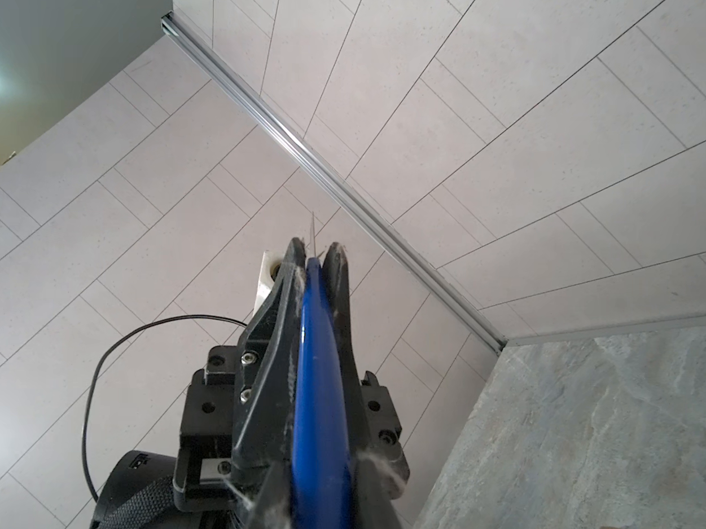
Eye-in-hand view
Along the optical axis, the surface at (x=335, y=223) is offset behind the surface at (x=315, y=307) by 69.2cm.
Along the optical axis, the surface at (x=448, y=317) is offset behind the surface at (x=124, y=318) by 21.4cm.
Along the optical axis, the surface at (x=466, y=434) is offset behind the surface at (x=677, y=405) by 23.8cm.
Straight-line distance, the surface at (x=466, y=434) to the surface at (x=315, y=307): 67.3cm.
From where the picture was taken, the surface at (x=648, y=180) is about 47.4cm away.
